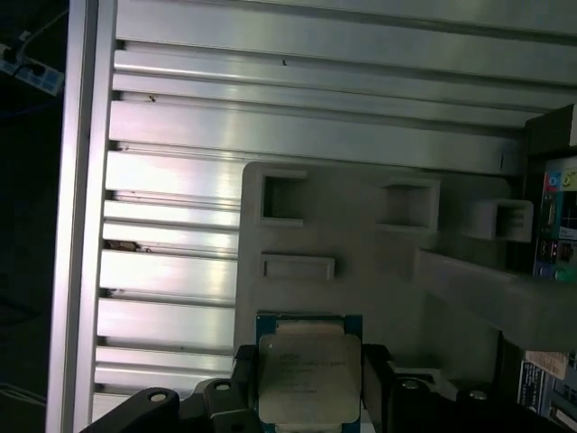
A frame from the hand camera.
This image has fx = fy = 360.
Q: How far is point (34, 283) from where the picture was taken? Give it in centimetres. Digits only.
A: 107.8
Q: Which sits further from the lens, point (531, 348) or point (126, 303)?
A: point (126, 303)
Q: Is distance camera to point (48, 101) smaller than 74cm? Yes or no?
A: no
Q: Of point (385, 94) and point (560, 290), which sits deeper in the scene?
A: point (385, 94)
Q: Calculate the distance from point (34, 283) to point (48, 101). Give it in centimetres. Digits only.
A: 55.0
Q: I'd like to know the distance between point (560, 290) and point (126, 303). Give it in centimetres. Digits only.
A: 28.5
